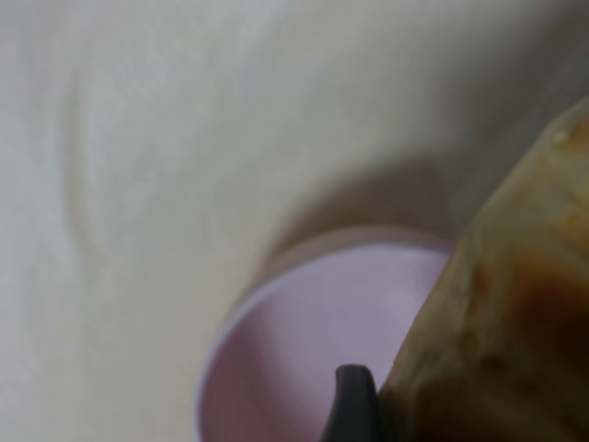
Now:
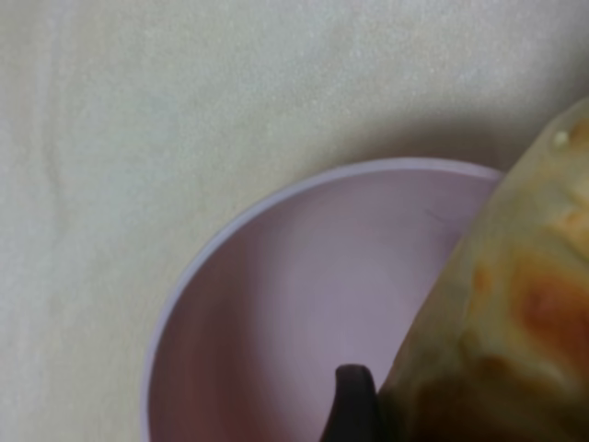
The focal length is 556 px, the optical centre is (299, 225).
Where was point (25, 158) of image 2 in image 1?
[68, 207]
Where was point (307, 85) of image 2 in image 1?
[303, 136]
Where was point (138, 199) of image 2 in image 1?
[169, 232]
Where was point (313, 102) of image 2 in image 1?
[309, 149]
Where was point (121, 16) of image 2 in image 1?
[142, 88]
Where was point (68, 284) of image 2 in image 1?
[115, 302]
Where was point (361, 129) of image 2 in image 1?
[348, 168]
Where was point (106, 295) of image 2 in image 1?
[148, 307]
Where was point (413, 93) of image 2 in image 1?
[389, 138]
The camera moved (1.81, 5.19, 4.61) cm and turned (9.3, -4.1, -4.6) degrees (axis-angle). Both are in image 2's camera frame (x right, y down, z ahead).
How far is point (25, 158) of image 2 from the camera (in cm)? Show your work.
Same point in image 1: (68, 207)
Lens distortion: small
With the camera's turn undone = (68, 207) rotated by (-9.3, 4.1, 4.6) degrees = (111, 280)
Shift in y = 280 - 158 = 122 px
Pixels from centre = 280 - 225 = 55 px
Depth = (focal length * move down - pixels from centre * move ahead) / shift = (556 * 5.19 - 55 * 4.61) / 122 = (2885.64 - 253.55) / 122 = 2632.09 / 122 = 21.6 cm
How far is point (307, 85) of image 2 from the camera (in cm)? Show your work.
Same point in image 1: (303, 136)
Lens distortion: small
With the camera's turn undone = (303, 136) rotated by (-9.3, 4.1, 4.6) degrees = (346, 229)
Shift in y = 229 - 85 = 144 px
Pixels from centre = 229 - 225 = 4 px
Depth = (focal length * move down - pixels from centre * move ahead) / shift = (556 * 5.19 - 4 * 4.61) / 144 = (2885.64 - 18.44) / 144 = 2867.2 / 144 = 19.9 cm
